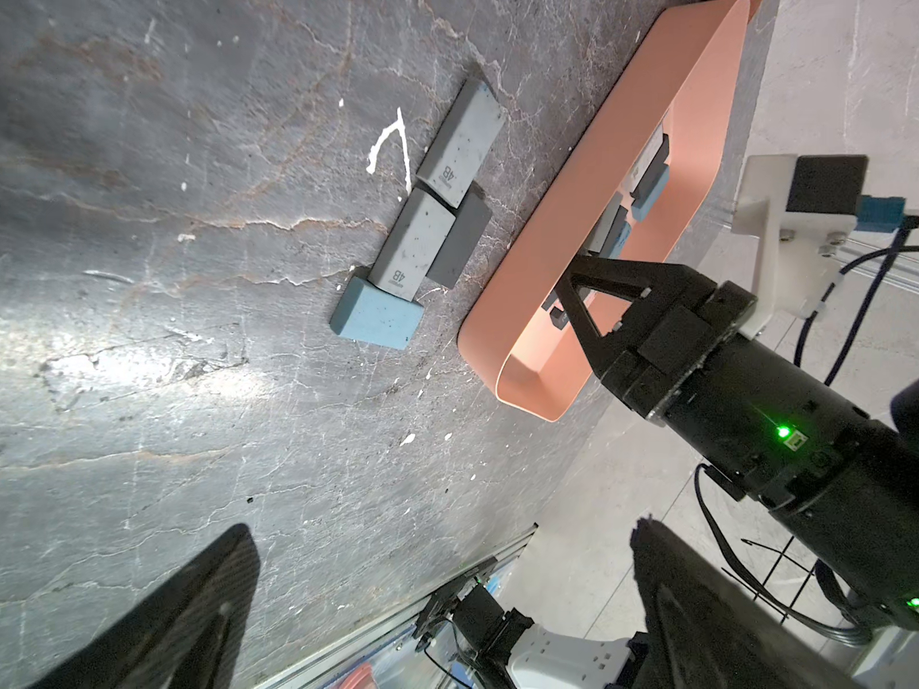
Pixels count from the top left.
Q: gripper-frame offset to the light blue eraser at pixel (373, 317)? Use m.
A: 0.03 meters left, 0.01 meters up, 0.10 meters forward
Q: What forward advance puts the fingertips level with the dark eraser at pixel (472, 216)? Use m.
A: 0.13 meters
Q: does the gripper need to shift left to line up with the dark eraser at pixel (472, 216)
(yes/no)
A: no
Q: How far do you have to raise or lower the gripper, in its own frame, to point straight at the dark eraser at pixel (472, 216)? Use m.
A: 0.05 meters up
